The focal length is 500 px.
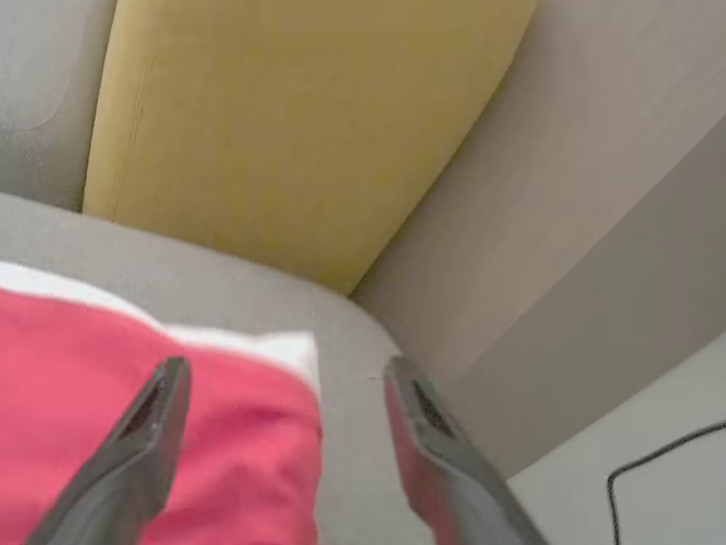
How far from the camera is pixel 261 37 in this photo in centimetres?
37.9

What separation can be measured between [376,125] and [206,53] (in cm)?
16.3

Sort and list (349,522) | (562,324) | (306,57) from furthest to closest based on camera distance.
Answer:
(562,324) > (306,57) > (349,522)

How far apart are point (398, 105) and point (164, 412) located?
0.422m

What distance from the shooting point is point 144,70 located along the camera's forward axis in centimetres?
36.3

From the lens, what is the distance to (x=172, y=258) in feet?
1.187

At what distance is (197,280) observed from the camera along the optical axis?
356 mm

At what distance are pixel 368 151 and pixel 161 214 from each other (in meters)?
0.200

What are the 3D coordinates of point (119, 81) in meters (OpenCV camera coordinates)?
(-0.182, -0.144, 0.365)

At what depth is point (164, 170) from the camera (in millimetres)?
415

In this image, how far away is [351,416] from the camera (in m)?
0.332

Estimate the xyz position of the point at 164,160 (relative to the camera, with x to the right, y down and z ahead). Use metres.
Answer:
(-0.166, -0.094, 0.410)

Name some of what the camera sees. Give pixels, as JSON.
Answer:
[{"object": "garment", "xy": [19, 453]}, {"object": "black cable", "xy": [722, 427]}]

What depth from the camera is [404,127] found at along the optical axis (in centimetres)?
48.4

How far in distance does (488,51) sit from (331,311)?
26.0 centimetres

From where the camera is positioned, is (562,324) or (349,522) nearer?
(349,522)

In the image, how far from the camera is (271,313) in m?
0.374

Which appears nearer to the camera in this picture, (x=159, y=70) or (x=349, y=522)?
(x=349, y=522)
